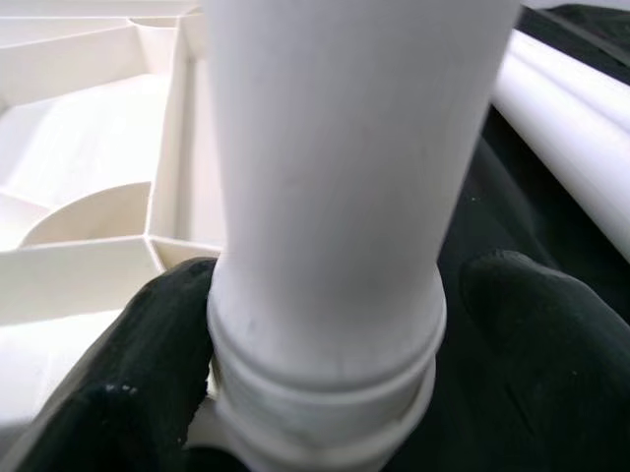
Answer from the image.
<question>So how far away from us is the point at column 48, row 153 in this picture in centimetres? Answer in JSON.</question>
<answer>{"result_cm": 23.4}</answer>
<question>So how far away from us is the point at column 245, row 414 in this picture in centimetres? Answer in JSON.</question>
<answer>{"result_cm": 6.9}</answer>
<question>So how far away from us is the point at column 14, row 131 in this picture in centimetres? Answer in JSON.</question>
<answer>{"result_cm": 25.1}</answer>
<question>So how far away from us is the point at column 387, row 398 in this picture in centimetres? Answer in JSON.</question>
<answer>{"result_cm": 6.3}</answer>
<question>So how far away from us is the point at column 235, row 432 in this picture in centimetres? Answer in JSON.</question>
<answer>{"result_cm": 7.3}</answer>
